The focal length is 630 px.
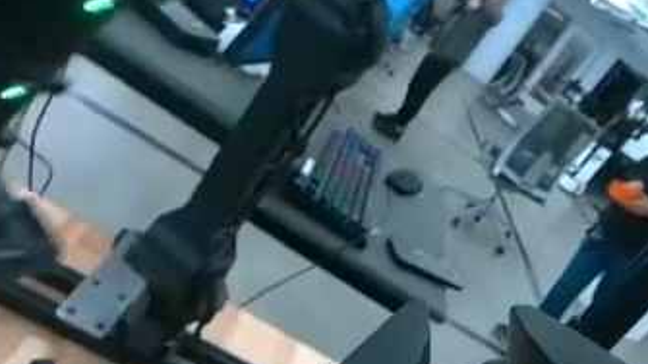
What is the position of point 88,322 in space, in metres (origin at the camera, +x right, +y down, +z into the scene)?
(-0.225, 0.137, 0.634)

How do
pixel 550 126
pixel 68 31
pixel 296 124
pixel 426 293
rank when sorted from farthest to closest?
pixel 550 126, pixel 426 293, pixel 296 124, pixel 68 31

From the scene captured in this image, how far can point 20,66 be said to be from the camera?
29.9cm

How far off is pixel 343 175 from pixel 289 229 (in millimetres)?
207

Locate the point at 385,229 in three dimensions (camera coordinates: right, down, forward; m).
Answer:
(0.111, 0.084, 1.095)

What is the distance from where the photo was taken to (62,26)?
29.3 cm

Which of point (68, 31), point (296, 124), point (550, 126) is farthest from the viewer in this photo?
point (550, 126)

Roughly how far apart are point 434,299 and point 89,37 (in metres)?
0.786

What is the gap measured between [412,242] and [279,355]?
41.2cm

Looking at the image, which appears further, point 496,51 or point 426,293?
point 496,51

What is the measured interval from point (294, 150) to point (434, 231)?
27.11 inches

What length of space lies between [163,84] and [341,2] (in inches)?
27.77

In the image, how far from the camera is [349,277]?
0.974 meters

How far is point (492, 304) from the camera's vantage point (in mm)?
3179

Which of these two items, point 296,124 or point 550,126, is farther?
point 550,126

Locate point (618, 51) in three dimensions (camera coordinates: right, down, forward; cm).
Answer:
(225.0, -100.6, 459.0)

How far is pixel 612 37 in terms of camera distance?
180.56 inches

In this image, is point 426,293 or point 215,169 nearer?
point 215,169

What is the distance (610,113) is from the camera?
183.01 inches

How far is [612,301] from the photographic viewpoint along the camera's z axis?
56.2cm

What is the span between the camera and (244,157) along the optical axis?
56.4 centimetres

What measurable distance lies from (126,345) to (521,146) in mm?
4431

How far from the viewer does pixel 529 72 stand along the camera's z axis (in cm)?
477.4
